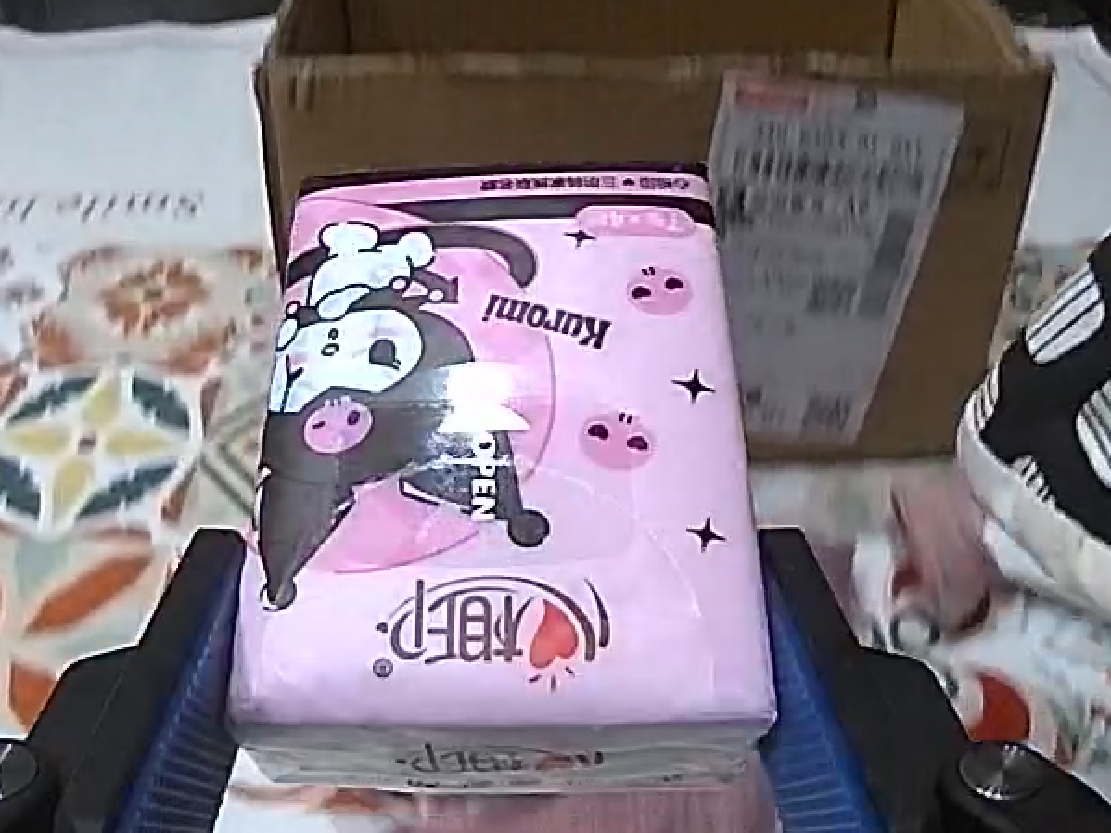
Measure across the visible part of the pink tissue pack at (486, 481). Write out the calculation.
Physical size ≈ 4.7 cm
Opposite edges: (260, 489), (746, 474)
Size in the image = √((746 - 260)² + (489 - 474)²) = 486 px
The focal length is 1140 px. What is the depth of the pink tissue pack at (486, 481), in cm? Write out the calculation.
Depth = focal length × physical size / size in the image = 1140 × 4.7 / 486 = 11.0 cm
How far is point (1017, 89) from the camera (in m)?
0.306
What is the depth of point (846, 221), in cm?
33.0
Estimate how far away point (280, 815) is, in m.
0.277
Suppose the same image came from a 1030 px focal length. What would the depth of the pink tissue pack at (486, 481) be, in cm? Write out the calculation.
Depth = focal length × physical size / size in the image = 1030 × 4.7 / 486 = 10.0 cm
